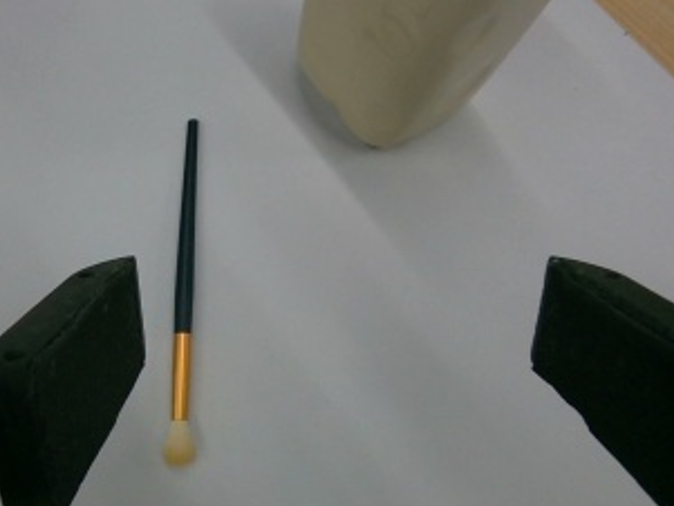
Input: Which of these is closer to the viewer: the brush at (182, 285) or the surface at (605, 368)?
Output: surface at (605, 368)
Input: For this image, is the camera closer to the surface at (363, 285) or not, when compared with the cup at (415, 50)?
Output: Nope.
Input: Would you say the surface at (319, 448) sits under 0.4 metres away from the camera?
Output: Yep.
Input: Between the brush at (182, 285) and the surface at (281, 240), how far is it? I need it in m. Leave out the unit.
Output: 0.050
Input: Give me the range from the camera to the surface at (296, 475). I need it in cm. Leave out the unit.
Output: 19.9
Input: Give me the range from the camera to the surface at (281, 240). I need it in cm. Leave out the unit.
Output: 23.0
